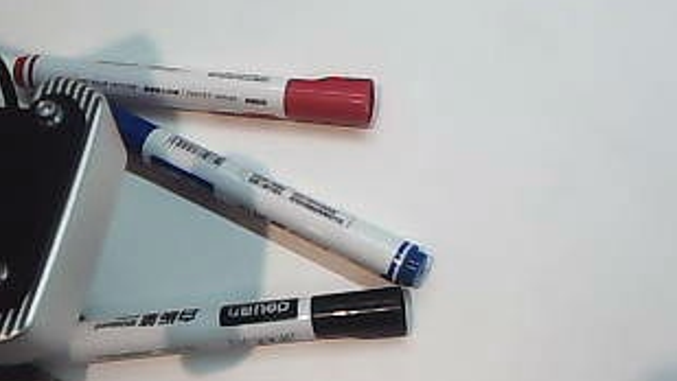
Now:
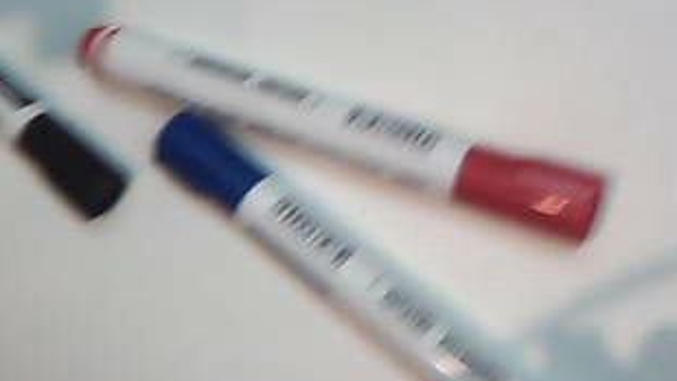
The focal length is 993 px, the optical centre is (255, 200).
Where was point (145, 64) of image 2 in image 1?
[65, 70]
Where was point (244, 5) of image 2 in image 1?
[129, 31]
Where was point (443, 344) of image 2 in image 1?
[290, 201]
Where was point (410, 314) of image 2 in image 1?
[266, 187]
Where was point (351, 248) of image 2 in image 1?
[222, 158]
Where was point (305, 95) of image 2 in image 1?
[179, 71]
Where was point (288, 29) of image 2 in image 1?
[161, 41]
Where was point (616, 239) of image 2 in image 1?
[387, 127]
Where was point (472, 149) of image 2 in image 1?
[291, 81]
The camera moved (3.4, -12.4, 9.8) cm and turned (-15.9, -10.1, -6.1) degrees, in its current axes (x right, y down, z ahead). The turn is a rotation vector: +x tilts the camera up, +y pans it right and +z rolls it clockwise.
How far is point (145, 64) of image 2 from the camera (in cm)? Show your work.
In image 1: (65, 70)
Lens distortion: small
Without the rotation = (65, 70) rotated by (15.9, 10.1, 6.1) degrees = (266, -236)
Parallax in y = -236 − 64 = -300 px
Pixels from centre = -236 − 200 = -436 px
Depth = (focal length × move down − pixels from centre × move ahead) / parallax = (993 × (-12.4) − (-436) × 9.8) / (-300) = (-12313.2 − (-4272.8)) / (-300) = -8040.4 / (-300) = 26.8 cm
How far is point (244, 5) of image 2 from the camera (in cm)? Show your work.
In image 1: (129, 31)
Lens distortion: small
Without the rotation = (129, 31) rotated by (15.9, 10.1, 6.1) degrees = (338, -278)
Parallax in y = -278 − 5 = -283 px
Pixels from centre = -278 − 200 = -478 px
Depth = (focal length × move down − pixels from centre × move ahead) / parallax = (993 × (-12.4) − (-478) × 9.8) / (-283) = (-12313.2 − (-4684.4)) / (-283) = -7628.8 / (-283) = 27.0 cm
